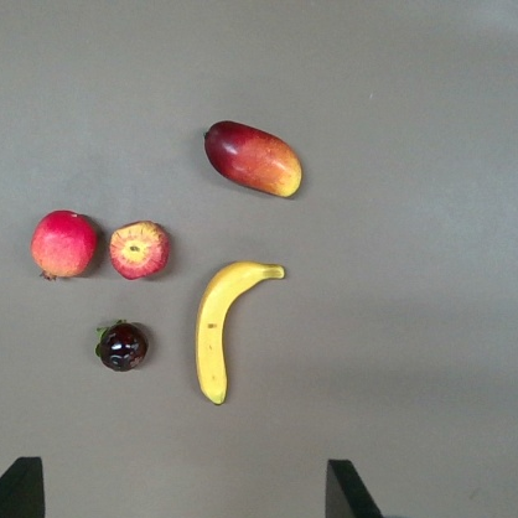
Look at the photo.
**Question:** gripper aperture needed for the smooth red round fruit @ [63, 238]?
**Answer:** About 7.3 centimetres across.

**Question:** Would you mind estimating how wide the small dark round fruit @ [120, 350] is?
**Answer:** Something like 5.7 centimetres.

